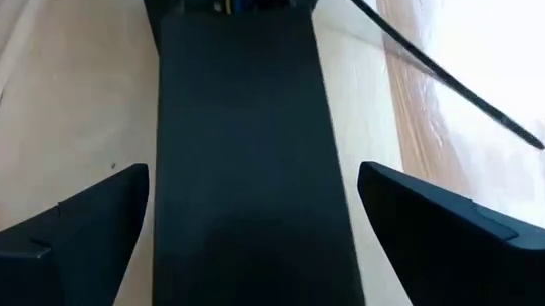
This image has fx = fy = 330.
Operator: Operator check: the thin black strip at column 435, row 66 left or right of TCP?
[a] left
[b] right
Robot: b
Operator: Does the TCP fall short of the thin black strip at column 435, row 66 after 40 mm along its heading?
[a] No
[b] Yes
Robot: b
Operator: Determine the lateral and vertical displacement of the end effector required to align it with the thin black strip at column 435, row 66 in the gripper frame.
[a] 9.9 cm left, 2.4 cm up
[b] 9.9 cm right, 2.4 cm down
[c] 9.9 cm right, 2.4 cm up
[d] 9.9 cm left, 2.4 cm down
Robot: c
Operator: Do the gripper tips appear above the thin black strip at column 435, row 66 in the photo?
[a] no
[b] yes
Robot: a
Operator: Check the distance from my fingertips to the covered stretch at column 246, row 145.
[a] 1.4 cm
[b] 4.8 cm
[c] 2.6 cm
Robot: c
